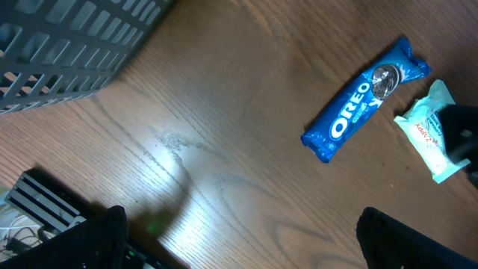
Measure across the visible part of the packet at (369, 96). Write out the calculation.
Real span ≈ 18.5 cm
Opposite edges: (311, 149), (413, 57)
Apparent span = sqrt((413 - 311)^2 + (149 - 57)^2) = 137 px
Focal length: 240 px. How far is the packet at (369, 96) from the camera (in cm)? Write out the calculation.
Distance from the camera = focal length * real span / apparent span = 240 * 18.5 / 137 = 32.4 cm
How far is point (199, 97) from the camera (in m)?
0.360
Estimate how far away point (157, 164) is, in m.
0.377
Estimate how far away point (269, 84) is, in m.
0.356
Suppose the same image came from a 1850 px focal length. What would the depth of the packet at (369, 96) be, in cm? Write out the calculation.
Distance from the camera = focal length * real span / apparent span = 1850 * 18.5 / 137 = 249.8 cm
